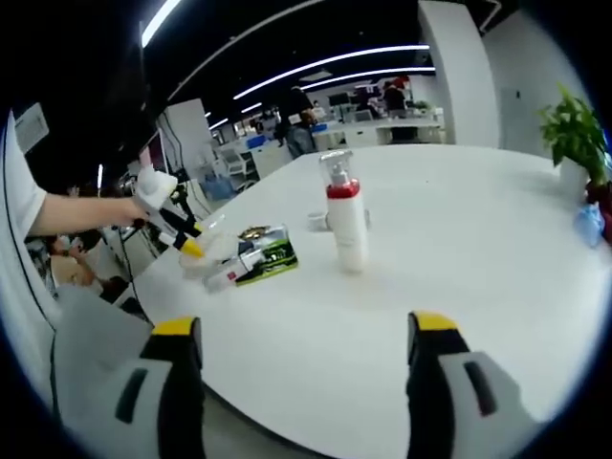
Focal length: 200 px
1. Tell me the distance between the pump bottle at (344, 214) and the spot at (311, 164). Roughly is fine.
roughly 30 in
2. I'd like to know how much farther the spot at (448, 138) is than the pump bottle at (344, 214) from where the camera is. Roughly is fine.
roughly 70 in
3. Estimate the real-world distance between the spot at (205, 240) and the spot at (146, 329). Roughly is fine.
roughly 9 in
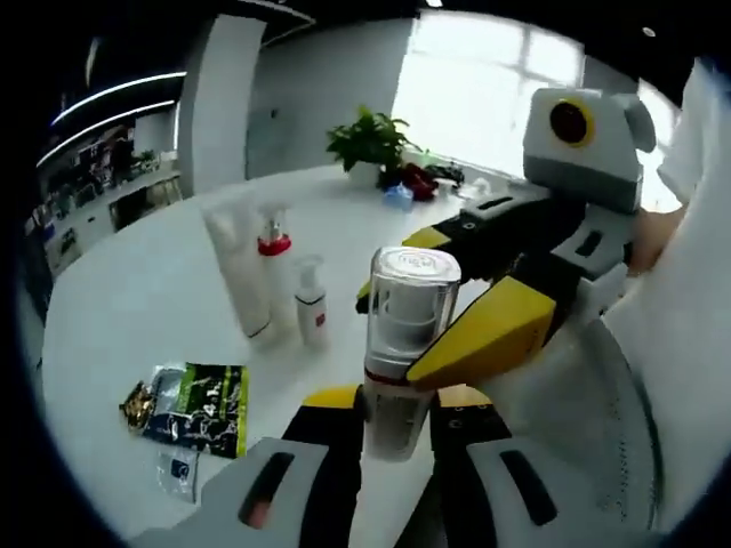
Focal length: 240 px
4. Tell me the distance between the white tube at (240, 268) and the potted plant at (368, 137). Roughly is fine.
roughly 34 in
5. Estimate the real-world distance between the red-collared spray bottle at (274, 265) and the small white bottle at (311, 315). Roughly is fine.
roughly 3 in
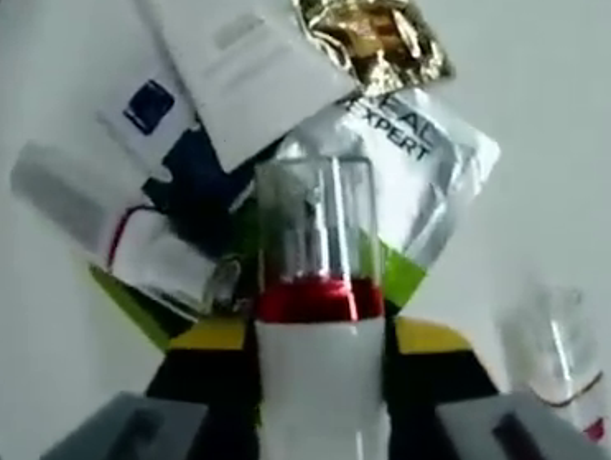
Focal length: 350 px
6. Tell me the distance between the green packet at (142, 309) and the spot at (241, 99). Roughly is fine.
roughly 4 in
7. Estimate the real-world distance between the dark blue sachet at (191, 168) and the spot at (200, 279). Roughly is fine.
roughly 2 in
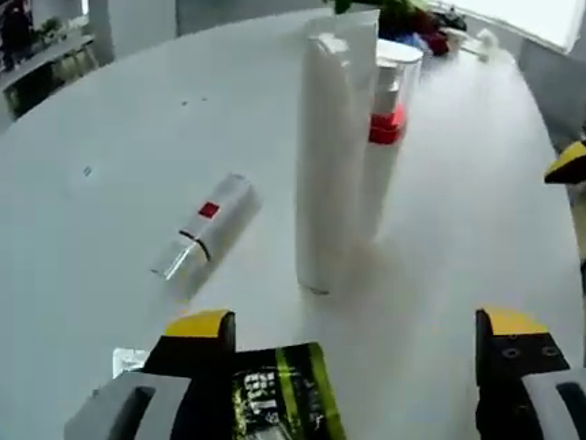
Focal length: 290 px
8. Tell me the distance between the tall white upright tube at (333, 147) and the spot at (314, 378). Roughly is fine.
roughly 6 in
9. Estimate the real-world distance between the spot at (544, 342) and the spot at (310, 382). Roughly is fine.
roughly 6 in
